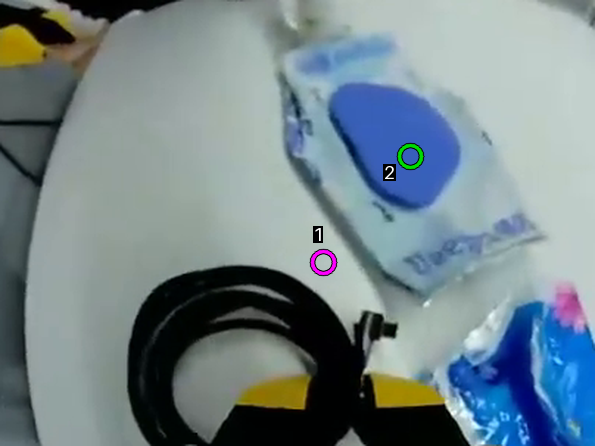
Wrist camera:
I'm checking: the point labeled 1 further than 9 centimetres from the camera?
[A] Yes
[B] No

A

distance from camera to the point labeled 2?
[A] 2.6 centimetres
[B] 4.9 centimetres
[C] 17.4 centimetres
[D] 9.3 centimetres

C

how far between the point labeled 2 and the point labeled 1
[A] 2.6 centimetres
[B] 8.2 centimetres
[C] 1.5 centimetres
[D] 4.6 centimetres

B

